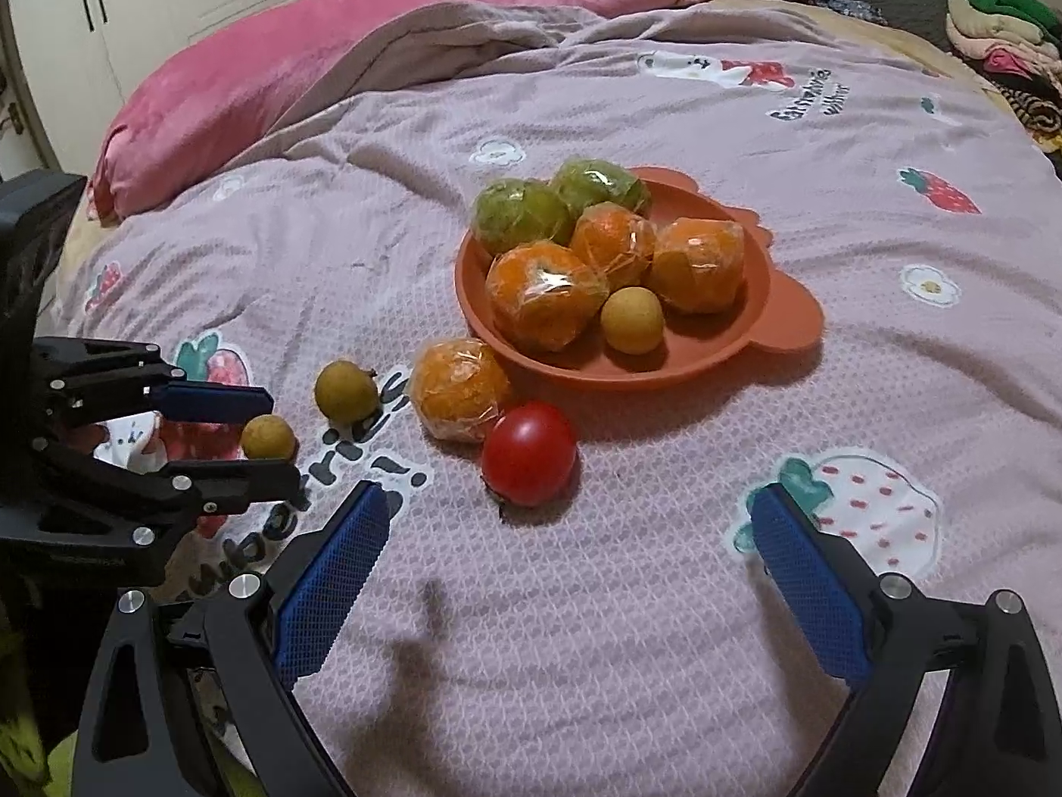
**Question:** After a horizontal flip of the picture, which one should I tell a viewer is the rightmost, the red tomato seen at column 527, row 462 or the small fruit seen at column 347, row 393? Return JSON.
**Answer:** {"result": "the small fruit"}

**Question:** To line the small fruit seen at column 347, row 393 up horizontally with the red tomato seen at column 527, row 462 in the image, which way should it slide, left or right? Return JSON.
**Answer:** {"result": "right"}

